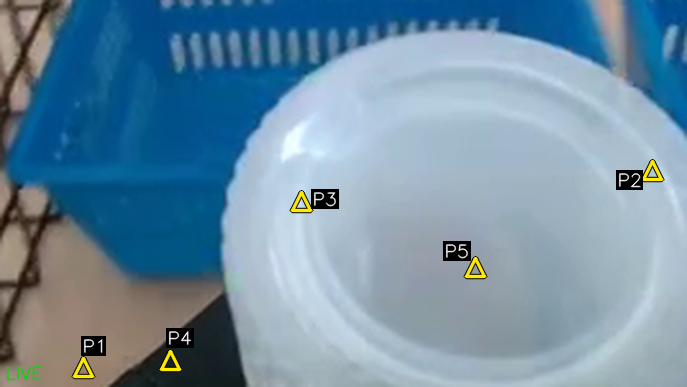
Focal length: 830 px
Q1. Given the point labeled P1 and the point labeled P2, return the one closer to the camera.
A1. I'd say the point labeled P2.

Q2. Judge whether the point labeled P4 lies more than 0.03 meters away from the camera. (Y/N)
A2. Y

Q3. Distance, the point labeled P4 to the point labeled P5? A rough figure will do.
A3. Close to 0.03 meters.

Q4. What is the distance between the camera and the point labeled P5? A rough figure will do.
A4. It's 0.07 meters away.

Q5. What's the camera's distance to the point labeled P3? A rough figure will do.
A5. That's 0.06 meters.

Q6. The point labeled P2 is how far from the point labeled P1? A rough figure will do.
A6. roughly 0.20 meters

